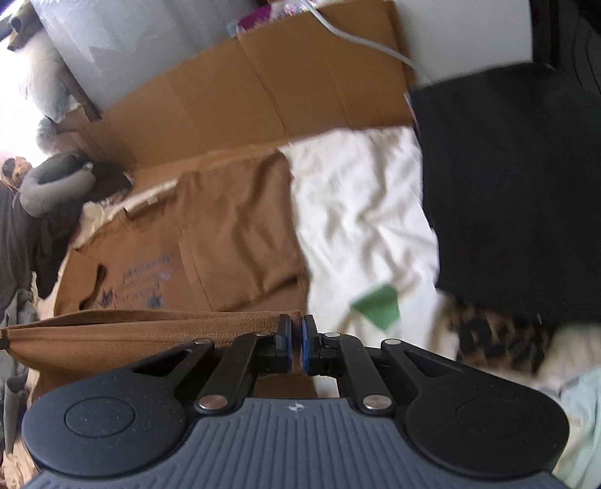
Operator: Say which is more distant from the camera: the spot at pixel (357, 260) or the spot at pixel (167, 262).
Robot: spot at pixel (167, 262)
Operator: Distance of the spot at pixel (167, 262) relative to the spot at pixel (189, 151)? (in centimetres) A rough figure will do. Number only.
Robot: 35
Operator: Please tell me the depth of the spot at pixel (176, 289) as seen from the camera. (in centimetres) A rough figure will do. Number only.
Robot: 34
Operator: Estimate the distance from the camera to the spot at pixel (295, 117). (in centimetres) A rough figure will do. Number only.
Robot: 44
Operator: Find the depth of the spot at pixel (189, 151). (in centimetres) A rough figure will do. Number only.
Robot: 60
Operator: i need the depth for the spot at pixel (349, 126)
(in centimetres) A rough figure will do. Number only.
Robot: 42
